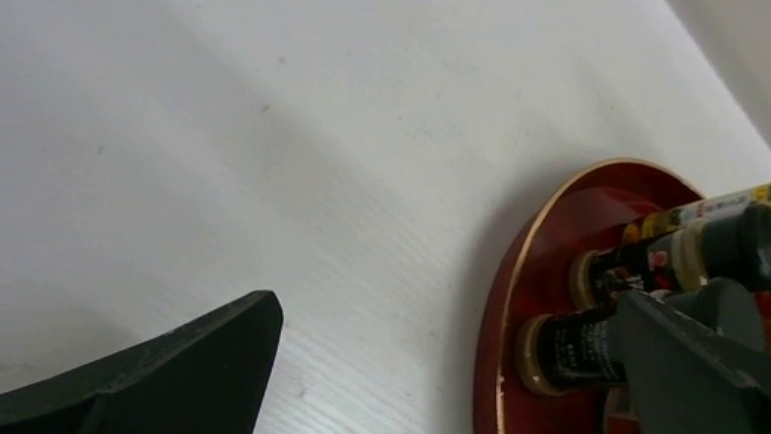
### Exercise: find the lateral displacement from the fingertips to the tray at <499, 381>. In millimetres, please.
Right: 20 mm.

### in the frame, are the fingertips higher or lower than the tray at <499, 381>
Higher.

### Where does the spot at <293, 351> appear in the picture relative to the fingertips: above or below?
Below.

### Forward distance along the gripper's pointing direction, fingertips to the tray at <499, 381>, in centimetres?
3 cm.

